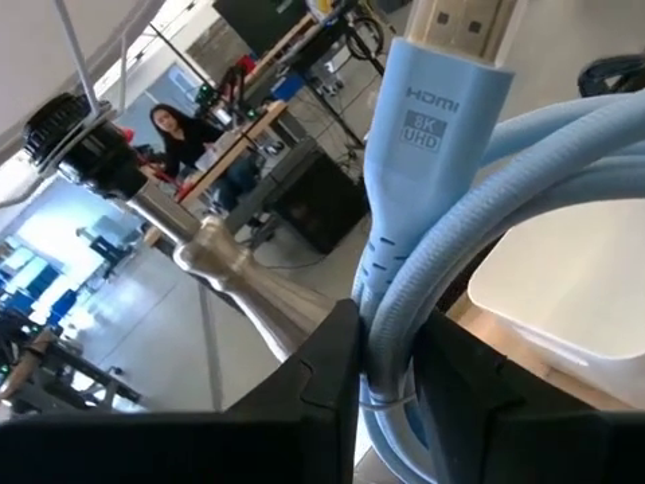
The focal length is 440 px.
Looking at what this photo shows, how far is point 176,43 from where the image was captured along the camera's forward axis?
3834 millimetres

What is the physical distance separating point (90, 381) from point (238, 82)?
2.525 m

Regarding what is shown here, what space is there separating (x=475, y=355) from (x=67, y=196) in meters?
5.067

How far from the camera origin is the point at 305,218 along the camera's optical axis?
2740mm

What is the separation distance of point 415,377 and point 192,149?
3.396 meters

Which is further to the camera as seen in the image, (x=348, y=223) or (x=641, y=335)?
(x=348, y=223)

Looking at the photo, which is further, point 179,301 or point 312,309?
point 179,301

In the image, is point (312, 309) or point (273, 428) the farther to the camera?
point (312, 309)

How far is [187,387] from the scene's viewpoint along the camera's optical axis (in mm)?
2944

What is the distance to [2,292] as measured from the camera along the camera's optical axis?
13.704 ft

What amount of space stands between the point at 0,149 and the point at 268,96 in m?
3.222

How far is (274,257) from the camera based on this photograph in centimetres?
335.9

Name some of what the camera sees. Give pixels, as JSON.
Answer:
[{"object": "blue cable", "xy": [448, 266]}]

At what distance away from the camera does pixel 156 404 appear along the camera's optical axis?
3140 mm

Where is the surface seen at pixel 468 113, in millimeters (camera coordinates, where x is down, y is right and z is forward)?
(-22, 25, 74)

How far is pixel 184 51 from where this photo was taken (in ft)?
12.608

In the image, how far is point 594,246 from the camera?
0.354 m

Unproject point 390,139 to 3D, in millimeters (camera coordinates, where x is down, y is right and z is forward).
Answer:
(-19, 13, 80)
